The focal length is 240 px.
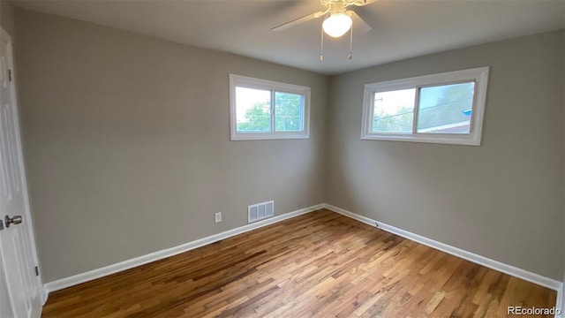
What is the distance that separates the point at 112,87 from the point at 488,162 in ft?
12.5

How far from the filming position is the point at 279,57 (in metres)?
3.05

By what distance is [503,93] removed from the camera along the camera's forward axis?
237 cm

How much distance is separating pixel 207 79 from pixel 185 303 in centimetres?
226

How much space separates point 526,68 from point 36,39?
422cm

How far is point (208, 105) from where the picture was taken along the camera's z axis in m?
2.81

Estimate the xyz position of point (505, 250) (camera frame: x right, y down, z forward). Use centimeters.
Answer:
(230, 94, 246)

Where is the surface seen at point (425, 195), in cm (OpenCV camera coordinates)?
(181, 46, 301)

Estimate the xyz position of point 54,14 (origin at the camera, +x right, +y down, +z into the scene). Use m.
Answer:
(-1.82, -1.15, 1.91)

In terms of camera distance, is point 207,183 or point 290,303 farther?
point 207,183

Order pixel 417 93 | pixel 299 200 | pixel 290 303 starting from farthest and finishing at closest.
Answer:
pixel 299 200 > pixel 417 93 > pixel 290 303

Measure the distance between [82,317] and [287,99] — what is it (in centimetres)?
324

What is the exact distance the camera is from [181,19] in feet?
6.53

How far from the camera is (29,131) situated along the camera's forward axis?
6.23 ft

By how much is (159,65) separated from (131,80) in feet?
1.01

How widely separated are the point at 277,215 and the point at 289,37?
247 cm

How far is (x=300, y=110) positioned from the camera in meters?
3.88

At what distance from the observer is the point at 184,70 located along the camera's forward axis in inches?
102

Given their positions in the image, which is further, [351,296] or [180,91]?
[180,91]

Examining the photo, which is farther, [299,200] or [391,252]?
[299,200]

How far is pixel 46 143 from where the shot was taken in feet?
6.46

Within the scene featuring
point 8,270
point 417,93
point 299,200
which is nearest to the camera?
point 8,270

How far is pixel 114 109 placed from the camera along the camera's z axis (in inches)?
88.1
